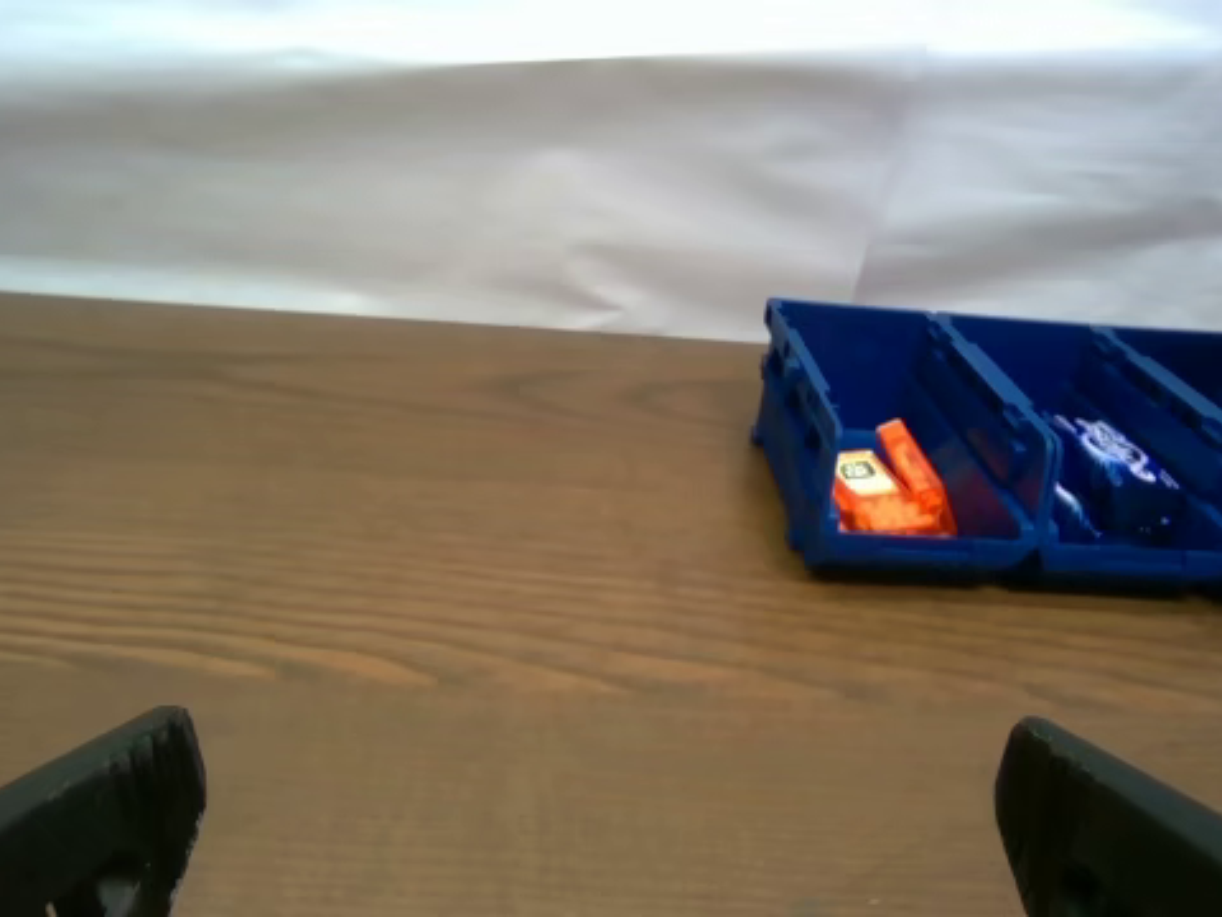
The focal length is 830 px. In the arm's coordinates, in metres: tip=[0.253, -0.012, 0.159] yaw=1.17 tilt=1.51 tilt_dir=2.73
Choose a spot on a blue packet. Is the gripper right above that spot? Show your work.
Blue packet: pixel (1118, 482)
Where the gripper would land: below the image
Error right in the image ~ 0.255 m
Error up in the image ~ 0.290 m
Image right, in the arm's axes = (cos(yaw), sin(yaw)) = (cos(1.17), sin(1.17)) = (0.390, 0.921)
Image up, in the arm's axes = (-sin(yaw), cos(yaw)) = (-0.921, 0.390)
Move = error right * image right + error up * image up = 0.255 * (0.390, 0.921) + 0.290 * (-0.921, 0.390) = (-0.168, 0.348) m
New position = tip + move = (0.253, -0.012) + (-0.168, 0.348) = (0.085, 0.336) m
Length of the move = sqrt((-0.168)**2 + 0.348**2) = 0.386 m
Lined up (within 0.02 m)? 0.386 >= 0.02, so no
